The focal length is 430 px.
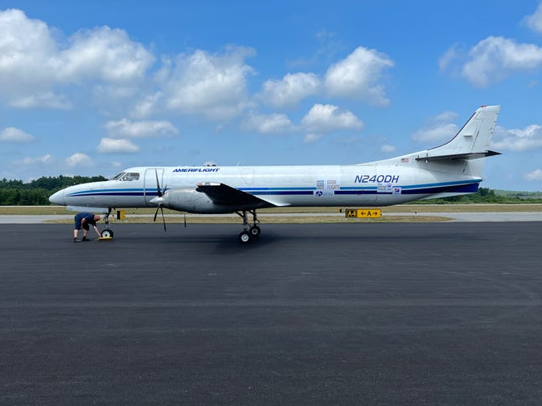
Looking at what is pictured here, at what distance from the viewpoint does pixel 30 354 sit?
5993mm

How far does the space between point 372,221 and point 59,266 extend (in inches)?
987

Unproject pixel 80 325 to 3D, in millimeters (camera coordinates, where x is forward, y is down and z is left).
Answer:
(7314, 2102, 3258)

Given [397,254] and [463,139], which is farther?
[463,139]

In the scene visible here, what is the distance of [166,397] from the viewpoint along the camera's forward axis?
15.5ft

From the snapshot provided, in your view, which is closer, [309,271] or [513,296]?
[513,296]

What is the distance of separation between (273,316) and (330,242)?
479 inches

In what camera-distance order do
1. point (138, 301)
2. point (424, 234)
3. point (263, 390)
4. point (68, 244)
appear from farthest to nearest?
point (424, 234) → point (68, 244) → point (138, 301) → point (263, 390)

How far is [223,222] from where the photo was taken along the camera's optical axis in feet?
108

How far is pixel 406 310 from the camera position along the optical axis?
8.20 meters

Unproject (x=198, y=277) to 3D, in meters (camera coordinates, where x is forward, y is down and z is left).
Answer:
(11.63, 2.03, 1.97)

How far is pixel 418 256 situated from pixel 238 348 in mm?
11009

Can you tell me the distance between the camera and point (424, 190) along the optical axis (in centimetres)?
2097

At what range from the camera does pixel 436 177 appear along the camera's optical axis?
69.0 ft

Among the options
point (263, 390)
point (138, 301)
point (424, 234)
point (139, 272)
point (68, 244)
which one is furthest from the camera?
point (424, 234)

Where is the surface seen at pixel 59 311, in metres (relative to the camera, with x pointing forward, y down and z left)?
(8.21, 2.09, 4.06)

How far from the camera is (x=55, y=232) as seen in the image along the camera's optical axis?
25206 millimetres

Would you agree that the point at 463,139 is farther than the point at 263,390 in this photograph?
Yes

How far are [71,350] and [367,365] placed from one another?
414 cm

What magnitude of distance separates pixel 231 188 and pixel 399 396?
1343cm

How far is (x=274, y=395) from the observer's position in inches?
187

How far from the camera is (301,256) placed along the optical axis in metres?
15.4

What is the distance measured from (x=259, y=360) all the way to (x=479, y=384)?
269 cm
